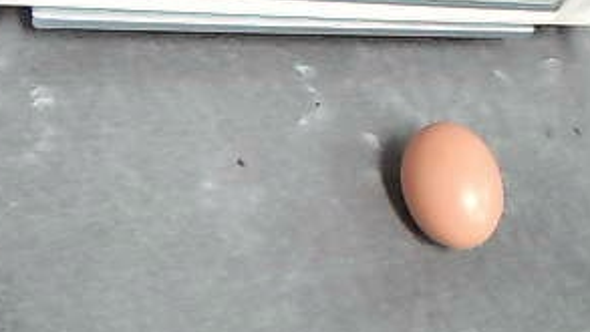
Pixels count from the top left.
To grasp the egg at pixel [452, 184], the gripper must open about 1.8 inches.
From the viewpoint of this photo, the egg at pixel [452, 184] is 15.5 inches away.
